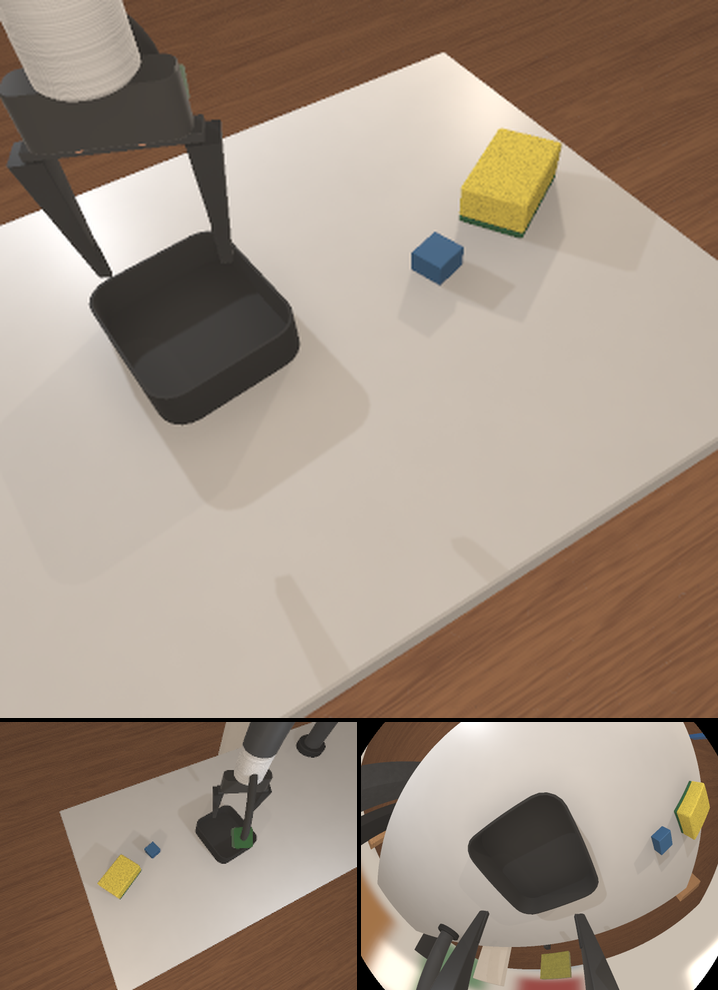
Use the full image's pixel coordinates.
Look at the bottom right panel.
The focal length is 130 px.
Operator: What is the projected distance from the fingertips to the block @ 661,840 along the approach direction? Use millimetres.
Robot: Around 60mm.
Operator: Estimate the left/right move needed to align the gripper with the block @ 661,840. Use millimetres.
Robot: Right 183mm.
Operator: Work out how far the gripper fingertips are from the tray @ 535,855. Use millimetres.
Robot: Around 86mm.
